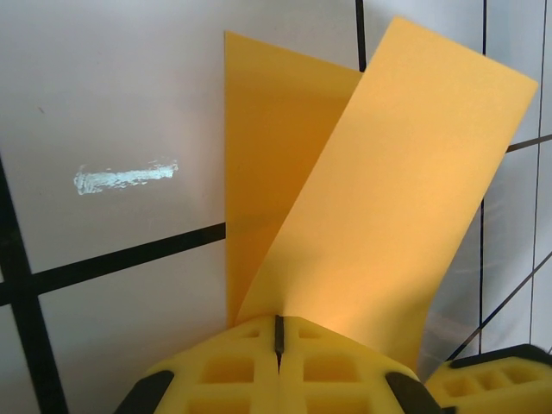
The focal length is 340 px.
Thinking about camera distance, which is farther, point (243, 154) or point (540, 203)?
point (540, 203)

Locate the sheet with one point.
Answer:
(388, 190)

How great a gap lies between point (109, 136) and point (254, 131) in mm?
34

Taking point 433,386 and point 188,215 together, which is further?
point 433,386

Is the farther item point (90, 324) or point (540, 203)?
point (540, 203)

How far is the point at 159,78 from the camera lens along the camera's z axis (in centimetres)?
7.0

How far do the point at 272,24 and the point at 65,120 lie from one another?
0.181ft

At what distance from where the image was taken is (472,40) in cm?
15.9

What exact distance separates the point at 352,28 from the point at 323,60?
0.018 m

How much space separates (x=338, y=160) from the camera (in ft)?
0.306

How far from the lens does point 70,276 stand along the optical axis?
63mm

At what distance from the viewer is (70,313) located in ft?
0.210

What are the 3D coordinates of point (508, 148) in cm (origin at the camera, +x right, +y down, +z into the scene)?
(14.0, -3.6, 20.2)

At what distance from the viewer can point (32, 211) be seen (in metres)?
0.059

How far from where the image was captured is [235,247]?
0.086m

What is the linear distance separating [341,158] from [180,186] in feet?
0.143

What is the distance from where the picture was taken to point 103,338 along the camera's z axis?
0.223ft

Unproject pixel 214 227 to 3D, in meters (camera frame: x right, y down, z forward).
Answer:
(-0.014, 0.004, 0.082)
